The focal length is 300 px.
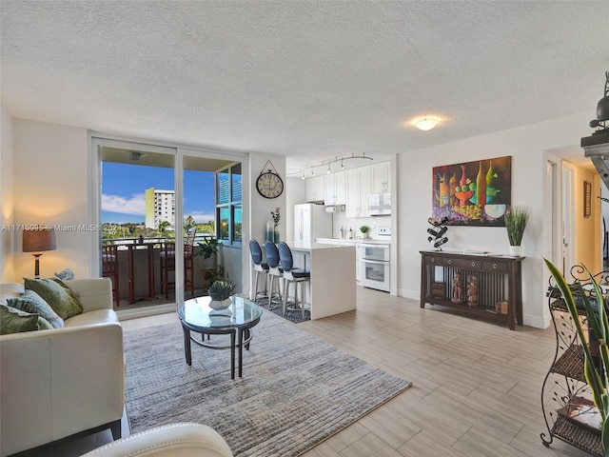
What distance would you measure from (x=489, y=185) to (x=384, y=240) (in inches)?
94.4

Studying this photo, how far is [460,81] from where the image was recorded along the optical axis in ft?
8.36

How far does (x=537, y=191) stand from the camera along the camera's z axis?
12.2ft

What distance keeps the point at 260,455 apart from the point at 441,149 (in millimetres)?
4594

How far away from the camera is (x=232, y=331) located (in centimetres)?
246

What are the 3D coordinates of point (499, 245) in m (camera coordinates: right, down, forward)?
(2.69, 0.23, 4.09)

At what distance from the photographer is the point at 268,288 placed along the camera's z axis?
200 inches

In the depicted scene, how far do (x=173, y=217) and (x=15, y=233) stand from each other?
1783 mm

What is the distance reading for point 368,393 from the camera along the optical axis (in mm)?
2258

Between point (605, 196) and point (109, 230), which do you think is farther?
point (605, 196)

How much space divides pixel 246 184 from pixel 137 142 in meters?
1.78

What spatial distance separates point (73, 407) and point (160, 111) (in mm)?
2781

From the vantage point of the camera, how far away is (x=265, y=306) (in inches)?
188

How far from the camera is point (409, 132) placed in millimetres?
4035

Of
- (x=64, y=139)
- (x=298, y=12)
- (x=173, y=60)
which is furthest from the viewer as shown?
(x=64, y=139)

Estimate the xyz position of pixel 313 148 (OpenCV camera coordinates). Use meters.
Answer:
(0.15, -1.33, 4.89)

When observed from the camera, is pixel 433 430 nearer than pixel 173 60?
Yes

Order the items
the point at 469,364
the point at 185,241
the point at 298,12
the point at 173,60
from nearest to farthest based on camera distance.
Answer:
the point at 298,12 → the point at 173,60 → the point at 469,364 → the point at 185,241

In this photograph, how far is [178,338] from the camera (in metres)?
3.41

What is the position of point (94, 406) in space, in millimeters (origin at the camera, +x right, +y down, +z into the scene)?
(-1175, 994, 1659)

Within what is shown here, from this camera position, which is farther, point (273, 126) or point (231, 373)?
point (273, 126)

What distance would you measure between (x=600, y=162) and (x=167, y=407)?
2.96 m

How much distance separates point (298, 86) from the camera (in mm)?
2633
